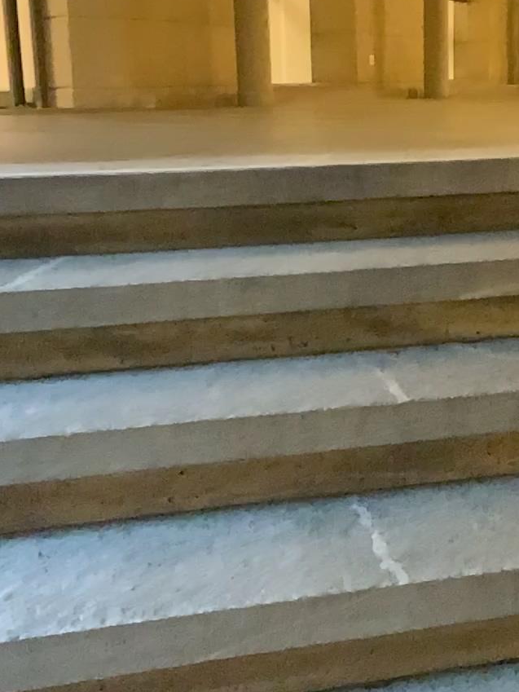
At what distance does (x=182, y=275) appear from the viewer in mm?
2190

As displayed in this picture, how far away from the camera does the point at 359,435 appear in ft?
6.40

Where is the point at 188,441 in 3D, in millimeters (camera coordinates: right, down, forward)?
(-102, 138, 1895)

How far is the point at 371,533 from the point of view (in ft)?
5.93

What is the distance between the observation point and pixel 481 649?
1.71 m

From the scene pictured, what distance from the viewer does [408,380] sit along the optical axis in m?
2.01

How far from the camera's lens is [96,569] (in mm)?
1726

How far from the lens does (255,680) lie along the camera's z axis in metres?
1.66

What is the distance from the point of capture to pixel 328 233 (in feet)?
8.21

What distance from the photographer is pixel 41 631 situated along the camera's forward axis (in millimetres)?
1549

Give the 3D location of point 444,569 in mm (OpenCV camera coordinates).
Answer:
(241, 291, 1678)
